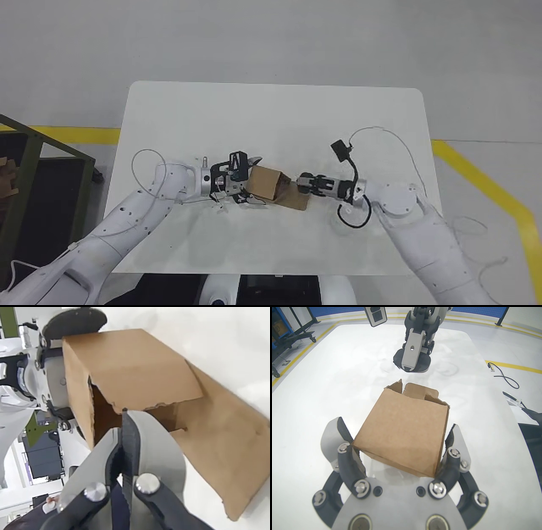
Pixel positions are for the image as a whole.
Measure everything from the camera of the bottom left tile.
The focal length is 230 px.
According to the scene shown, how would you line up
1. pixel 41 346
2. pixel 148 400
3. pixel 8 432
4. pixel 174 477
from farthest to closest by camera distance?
pixel 8 432 → pixel 41 346 → pixel 148 400 → pixel 174 477

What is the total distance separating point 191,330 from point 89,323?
0.090 metres

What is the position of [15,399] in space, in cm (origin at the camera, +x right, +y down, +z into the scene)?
(-18.6, -2.9, 34.5)

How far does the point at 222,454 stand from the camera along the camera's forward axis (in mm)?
160

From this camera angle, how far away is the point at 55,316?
17.9 cm

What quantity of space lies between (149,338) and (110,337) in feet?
0.117

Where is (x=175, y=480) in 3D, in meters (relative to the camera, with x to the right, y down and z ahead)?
(0.016, 0.026, 0.097)

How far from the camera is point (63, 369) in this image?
239 millimetres

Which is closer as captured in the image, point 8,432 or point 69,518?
point 69,518

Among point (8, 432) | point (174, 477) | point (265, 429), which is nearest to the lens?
point (174, 477)

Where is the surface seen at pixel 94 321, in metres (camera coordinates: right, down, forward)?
(-0.038, -0.086, 0.204)

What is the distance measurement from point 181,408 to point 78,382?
0.287ft

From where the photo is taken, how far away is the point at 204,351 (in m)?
0.161

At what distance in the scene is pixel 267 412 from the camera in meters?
0.126

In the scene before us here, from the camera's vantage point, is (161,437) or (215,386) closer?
(161,437)

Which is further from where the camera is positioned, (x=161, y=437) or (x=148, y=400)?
(x=148, y=400)

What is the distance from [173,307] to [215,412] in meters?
0.089

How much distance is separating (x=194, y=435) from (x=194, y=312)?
0.091m

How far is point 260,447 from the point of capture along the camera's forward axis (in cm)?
13.0

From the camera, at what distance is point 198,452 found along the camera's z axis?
0.184m

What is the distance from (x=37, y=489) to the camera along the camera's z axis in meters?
5.732

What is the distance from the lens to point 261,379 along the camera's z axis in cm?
12.5

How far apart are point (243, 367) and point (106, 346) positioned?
107 millimetres
